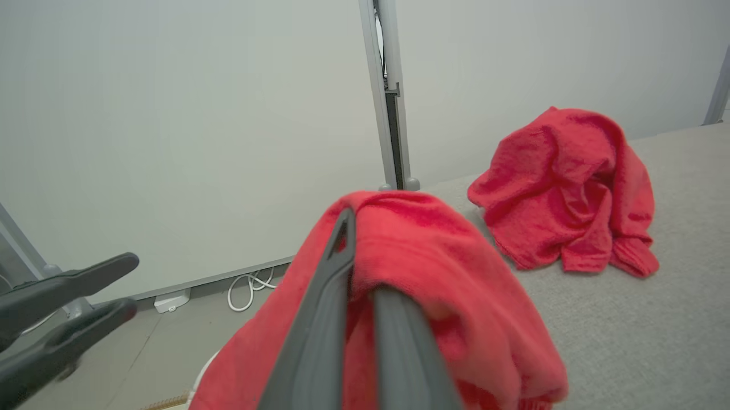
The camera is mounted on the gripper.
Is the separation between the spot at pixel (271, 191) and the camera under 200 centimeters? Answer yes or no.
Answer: Yes.
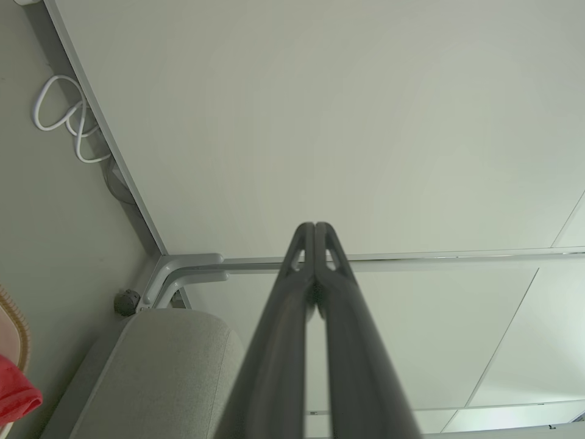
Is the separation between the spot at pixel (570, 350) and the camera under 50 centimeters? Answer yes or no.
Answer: No.
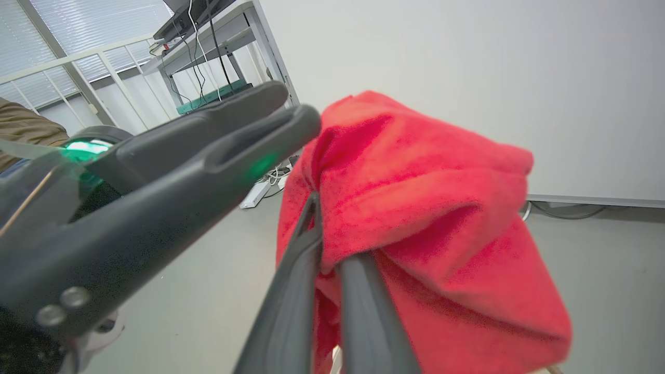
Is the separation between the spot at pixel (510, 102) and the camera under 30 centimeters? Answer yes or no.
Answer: No.
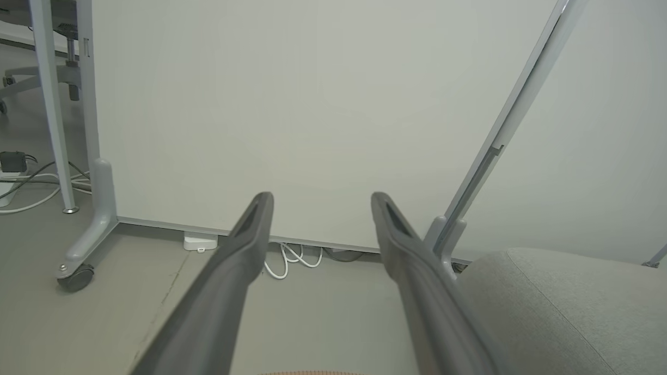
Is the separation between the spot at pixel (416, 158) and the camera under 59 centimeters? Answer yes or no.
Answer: No.
